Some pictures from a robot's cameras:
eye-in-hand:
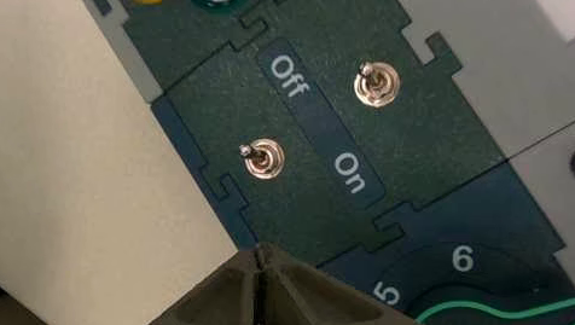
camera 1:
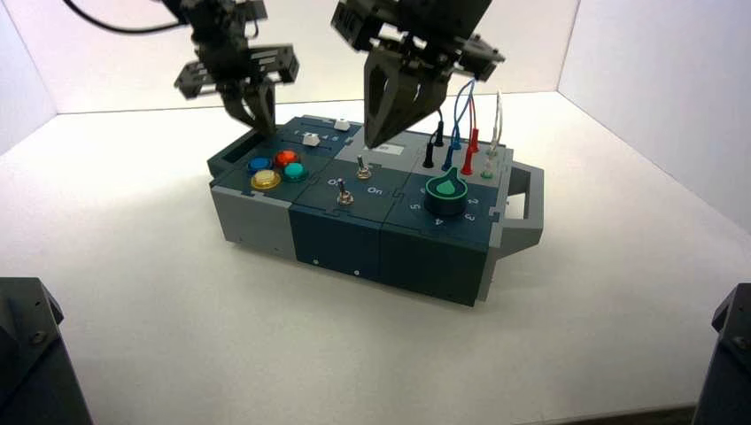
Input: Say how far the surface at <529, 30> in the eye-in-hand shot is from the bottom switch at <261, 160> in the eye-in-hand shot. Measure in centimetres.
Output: 11
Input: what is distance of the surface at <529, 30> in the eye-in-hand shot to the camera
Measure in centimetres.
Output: 20
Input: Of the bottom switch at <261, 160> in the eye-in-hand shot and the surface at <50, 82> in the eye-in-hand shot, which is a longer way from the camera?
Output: surface at <50, 82> in the eye-in-hand shot
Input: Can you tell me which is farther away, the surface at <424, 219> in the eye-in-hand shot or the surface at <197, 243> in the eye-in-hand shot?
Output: surface at <197, 243> in the eye-in-hand shot
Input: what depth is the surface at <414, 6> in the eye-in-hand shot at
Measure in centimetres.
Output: 20
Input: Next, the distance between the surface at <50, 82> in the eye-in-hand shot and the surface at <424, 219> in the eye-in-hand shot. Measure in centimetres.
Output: 25
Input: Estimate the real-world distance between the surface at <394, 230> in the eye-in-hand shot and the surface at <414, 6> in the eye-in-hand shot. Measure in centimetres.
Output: 9
